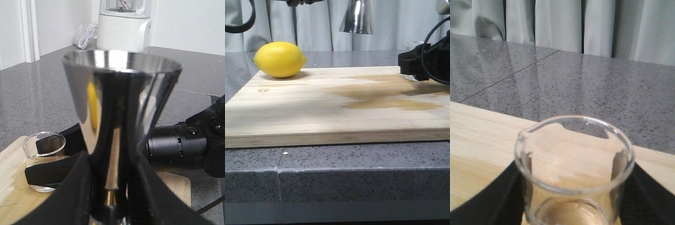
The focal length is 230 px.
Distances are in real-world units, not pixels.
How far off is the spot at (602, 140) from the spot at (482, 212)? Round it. 6 centimeters
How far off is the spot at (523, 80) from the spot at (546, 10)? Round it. 21 centimeters
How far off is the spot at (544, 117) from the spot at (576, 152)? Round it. 15 centimeters
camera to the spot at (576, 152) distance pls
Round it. 11 centimeters
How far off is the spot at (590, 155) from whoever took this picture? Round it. 11 centimeters
